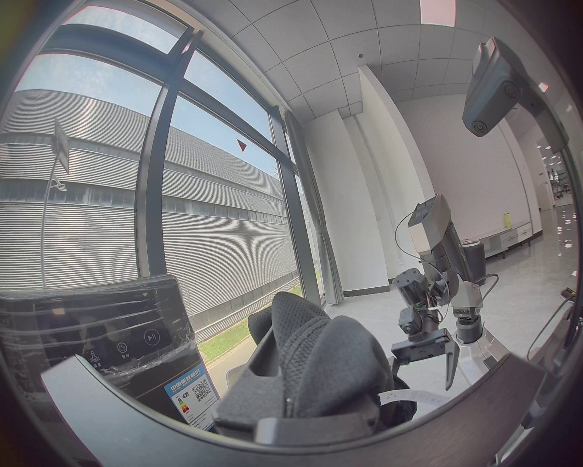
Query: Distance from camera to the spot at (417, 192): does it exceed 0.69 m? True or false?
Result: true
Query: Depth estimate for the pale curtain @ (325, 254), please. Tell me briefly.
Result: About 2.02 m.
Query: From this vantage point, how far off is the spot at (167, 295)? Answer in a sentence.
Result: I'd estimate 0.16 m.
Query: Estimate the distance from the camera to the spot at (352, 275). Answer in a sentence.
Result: It's 2.14 m away.
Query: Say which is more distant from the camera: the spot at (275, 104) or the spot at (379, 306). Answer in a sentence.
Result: The spot at (275, 104) sits farther back.
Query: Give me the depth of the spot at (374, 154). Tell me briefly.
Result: 2.15 m or so.
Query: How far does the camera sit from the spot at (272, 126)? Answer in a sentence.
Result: The depth is 1.94 m.
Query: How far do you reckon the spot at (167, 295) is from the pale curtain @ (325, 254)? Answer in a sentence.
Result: I get 1.97 m.
